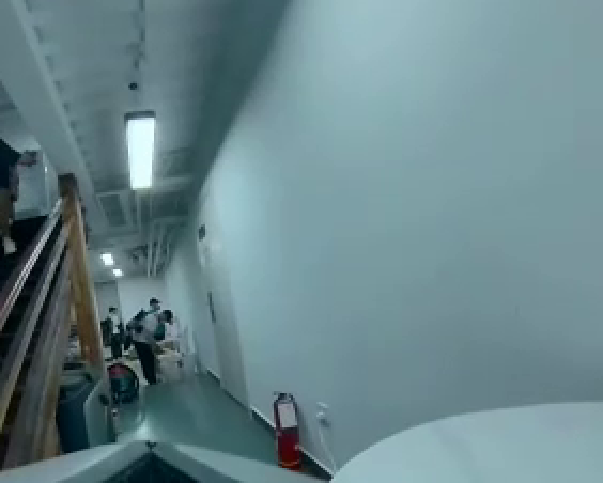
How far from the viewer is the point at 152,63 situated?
69.92 inches

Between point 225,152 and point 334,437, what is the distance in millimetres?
1895

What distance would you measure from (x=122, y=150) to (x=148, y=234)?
1557mm

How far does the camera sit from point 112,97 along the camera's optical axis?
190.0 cm

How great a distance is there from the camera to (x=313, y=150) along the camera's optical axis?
136.9 cm

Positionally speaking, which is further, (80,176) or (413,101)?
(80,176)

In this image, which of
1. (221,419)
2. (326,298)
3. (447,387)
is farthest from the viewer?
(221,419)

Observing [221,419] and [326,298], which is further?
[221,419]

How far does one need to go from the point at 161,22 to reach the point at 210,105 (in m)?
0.867

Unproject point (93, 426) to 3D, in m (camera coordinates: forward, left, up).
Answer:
(1.375, 1.112, -1.064)

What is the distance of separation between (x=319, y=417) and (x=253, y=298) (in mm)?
951

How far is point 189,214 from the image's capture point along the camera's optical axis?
3.595m

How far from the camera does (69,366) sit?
1.544 metres

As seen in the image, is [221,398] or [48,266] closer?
[48,266]

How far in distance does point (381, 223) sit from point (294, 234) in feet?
1.945

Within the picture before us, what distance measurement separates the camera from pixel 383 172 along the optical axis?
105.1 cm

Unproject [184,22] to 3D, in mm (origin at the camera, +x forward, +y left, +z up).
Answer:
(1581, 531, 1230)

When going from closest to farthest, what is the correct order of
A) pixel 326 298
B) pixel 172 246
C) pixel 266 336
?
pixel 326 298 → pixel 266 336 → pixel 172 246

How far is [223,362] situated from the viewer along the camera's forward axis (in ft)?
10.359

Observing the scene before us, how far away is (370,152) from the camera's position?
1089 millimetres

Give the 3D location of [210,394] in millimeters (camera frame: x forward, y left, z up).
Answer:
(3195, 899, -1665)

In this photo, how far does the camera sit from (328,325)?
1.432 m

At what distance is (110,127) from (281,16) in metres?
1.628
